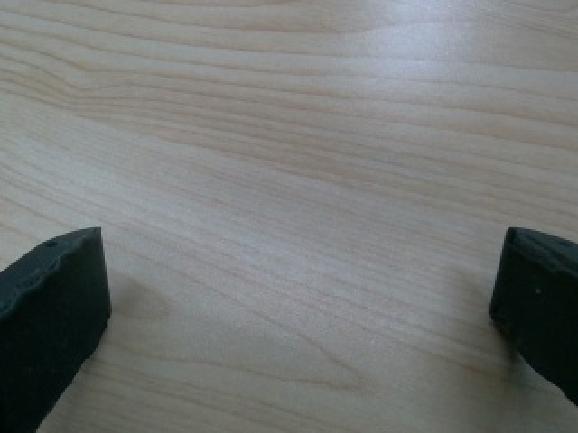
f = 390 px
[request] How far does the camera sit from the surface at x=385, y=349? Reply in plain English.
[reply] Measured from the camera, the surface at x=385, y=349 is 9.4 centimetres away.
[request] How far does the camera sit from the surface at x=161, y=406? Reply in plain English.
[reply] Measured from the camera, the surface at x=161, y=406 is 8.5 centimetres away.
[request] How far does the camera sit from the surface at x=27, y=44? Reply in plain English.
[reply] Measured from the camera, the surface at x=27, y=44 is 13.3 centimetres away.
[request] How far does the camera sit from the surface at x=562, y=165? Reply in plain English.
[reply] Measured from the camera, the surface at x=562, y=165 is 12.1 centimetres away.
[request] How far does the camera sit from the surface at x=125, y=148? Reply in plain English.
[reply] Measured from the camera, the surface at x=125, y=148 is 11.6 centimetres away.
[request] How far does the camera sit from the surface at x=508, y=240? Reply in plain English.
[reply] Measured from the camera, the surface at x=508, y=240 is 8.1 centimetres away.
